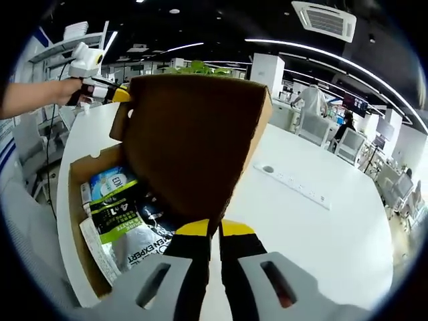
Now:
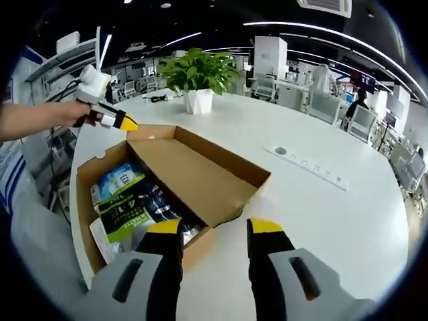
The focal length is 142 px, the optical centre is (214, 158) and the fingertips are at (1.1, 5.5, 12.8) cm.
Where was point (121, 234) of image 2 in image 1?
[113, 236]
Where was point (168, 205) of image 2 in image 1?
[162, 212]
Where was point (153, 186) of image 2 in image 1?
[146, 192]
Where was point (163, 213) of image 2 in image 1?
[156, 219]
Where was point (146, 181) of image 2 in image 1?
[139, 187]
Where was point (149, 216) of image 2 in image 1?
[142, 221]
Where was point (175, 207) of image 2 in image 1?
[168, 215]
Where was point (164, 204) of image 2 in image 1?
[158, 211]
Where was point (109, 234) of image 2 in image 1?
[101, 234]
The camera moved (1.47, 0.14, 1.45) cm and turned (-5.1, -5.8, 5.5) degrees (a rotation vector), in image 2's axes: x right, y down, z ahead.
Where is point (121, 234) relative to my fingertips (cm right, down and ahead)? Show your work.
Match in image 1: (113, 236)
Lens distortion: significant, but it mostly cancels in the depth
With the camera's turn undone = (113, 236) rotated by (5.1, 5.8, -5.5) degrees = (143, 224)
Disparity in x = 143 - 121 = 22 px
Pixels from centre = 143 - 214 = -71 px
Depth = (focal length · move right - pixels from centre · move ahead) / disparity = (142 · 1.47 - (-71) · 1.45) / 22 = (208.74 - (-102.95)) / 22 = 311.69 / 22 = 14.2 cm
Right of the camera ≈ -12.9 cm
Down from the camera ≈ 10.4 cm
From the fingertips = (right, down, depth) - fingertips = (-12.9, 10.4, 14.2) - (1.1, 5.5, 12.8) = (-14.0, 4.9, 1.4) cm
If I closed now, would that point be between the fingertips? no
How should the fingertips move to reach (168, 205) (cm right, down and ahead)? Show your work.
Match in image 1: (162, 212)
Lens distortion: too large to triangulate
Depth ≈ 19.1 cm
Right of the camera ≈ -6.7 cm
Down from the camera ≈ 6.9 cm
From the fingertips = (right, down, depth) - fingertips = (-6.7, 6.9, 19.1) - (1.1, 5.5, 12.8) = (-7.8, 1.4, 6.3) cm
If I closed now, would that point be between the fingertips? no
